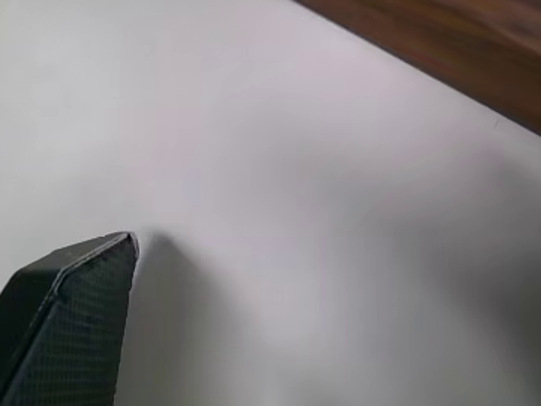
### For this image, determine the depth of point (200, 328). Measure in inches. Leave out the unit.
4.1

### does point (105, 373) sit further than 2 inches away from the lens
yes

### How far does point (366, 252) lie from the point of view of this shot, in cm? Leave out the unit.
11.0

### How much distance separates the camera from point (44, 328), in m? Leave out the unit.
0.067

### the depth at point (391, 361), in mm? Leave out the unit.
100

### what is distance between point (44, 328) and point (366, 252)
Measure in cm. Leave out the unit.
6.1

